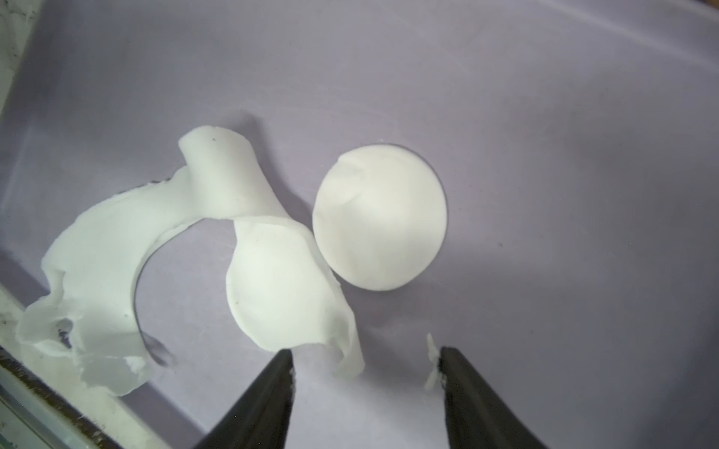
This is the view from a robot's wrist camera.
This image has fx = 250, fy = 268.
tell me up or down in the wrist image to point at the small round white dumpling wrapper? up
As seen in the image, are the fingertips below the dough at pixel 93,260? yes
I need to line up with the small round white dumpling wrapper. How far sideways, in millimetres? right 8
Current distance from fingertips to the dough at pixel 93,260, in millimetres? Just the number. 180
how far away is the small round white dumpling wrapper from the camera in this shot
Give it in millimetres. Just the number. 121
